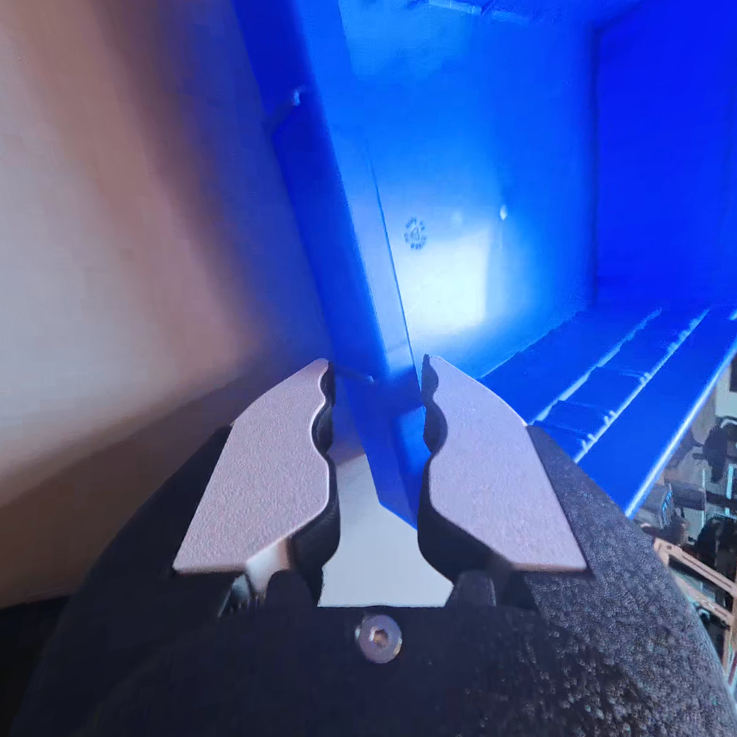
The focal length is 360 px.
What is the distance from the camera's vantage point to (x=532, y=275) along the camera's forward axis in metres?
0.240

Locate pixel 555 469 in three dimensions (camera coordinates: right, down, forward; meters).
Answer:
(0.042, 0.023, 0.079)

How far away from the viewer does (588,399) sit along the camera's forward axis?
0.171 m

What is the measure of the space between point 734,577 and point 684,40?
11.288 ft

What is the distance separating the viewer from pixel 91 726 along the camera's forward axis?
0.041 meters

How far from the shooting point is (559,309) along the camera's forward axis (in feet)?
0.880

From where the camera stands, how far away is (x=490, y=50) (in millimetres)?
184

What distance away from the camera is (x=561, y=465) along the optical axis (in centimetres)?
7.9

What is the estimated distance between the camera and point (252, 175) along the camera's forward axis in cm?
13.4

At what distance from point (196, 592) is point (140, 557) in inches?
0.53

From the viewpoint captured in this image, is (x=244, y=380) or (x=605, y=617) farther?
(x=244, y=380)

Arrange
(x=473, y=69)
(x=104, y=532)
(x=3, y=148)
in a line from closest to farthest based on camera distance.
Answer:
(x=3, y=148)
(x=104, y=532)
(x=473, y=69)

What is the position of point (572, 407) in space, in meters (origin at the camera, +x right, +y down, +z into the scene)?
(0.098, 0.020, 0.168)

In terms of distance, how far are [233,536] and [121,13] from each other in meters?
0.143

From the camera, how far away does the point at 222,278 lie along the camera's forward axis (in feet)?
0.432

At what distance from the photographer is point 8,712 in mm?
92

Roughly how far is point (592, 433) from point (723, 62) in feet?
0.789

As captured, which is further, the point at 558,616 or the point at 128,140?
the point at 128,140

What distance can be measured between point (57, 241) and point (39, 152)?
0.072 feet

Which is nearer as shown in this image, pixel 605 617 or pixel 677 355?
pixel 605 617

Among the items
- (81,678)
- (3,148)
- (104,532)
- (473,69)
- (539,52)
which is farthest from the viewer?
(539,52)

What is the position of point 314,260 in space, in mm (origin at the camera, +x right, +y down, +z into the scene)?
(-17, -34, 119)

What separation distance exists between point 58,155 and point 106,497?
100mm
